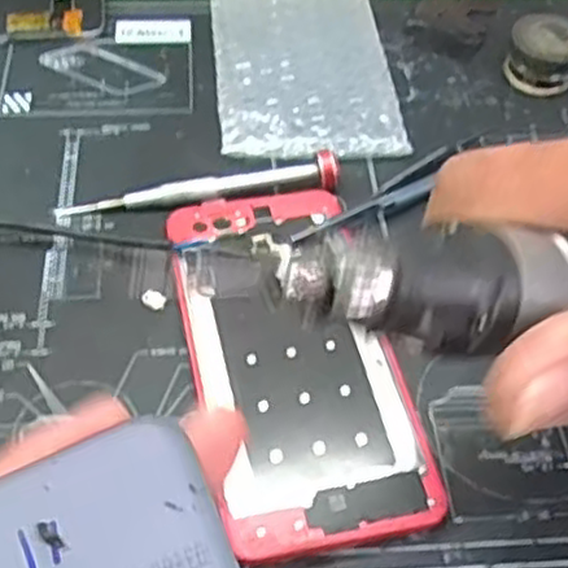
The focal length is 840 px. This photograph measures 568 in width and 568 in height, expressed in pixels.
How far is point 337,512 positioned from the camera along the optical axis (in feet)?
0.897

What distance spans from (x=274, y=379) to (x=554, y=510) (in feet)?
0.346

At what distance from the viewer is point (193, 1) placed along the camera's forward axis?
45.4 centimetres

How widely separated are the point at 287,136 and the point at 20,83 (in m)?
0.137

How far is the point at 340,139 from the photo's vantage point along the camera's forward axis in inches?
15.07

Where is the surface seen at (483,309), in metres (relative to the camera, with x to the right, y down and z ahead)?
(0.040, 0.005, 0.171)

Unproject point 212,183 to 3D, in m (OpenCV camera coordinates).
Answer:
(-0.031, -0.043, 0.364)

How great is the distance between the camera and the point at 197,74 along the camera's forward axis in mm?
420

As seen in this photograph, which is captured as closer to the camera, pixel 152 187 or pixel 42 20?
pixel 152 187

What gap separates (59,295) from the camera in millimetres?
333

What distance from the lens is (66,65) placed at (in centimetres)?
42.1

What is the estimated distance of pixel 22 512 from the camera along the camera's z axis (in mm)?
146

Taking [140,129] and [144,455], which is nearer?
[144,455]

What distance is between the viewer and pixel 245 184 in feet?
1.203

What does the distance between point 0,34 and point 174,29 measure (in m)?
0.089

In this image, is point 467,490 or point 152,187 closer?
point 467,490

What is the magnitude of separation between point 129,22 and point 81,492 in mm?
342

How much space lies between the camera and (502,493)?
0.947ft

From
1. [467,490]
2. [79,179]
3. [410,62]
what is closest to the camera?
[467,490]

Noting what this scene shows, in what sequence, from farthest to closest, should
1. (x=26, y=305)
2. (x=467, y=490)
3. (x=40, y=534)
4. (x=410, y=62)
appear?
(x=410, y=62)
(x=26, y=305)
(x=467, y=490)
(x=40, y=534)

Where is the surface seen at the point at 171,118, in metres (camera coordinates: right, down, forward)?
(-0.053, -0.078, 0.399)

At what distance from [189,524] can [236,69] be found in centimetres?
29.1

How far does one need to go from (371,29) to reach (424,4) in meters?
0.042
